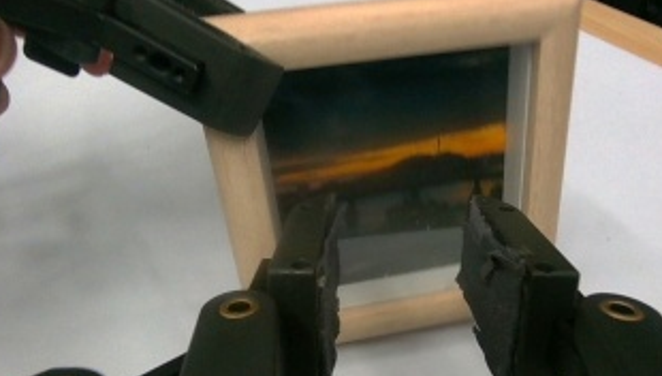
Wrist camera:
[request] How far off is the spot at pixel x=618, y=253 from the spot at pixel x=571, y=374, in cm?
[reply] Around 17.4 centimeters.
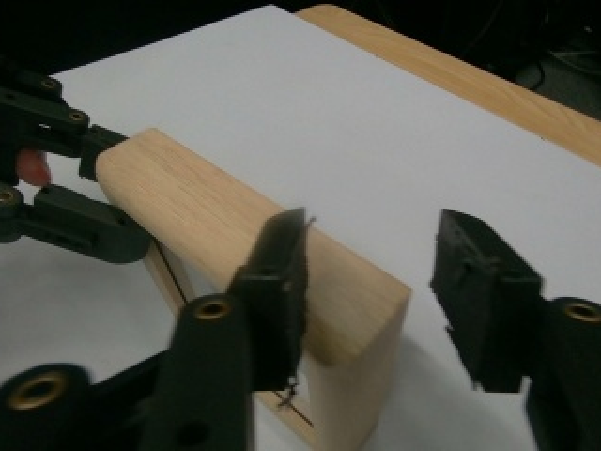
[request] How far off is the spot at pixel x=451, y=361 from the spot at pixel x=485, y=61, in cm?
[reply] Around 151.1 centimeters.
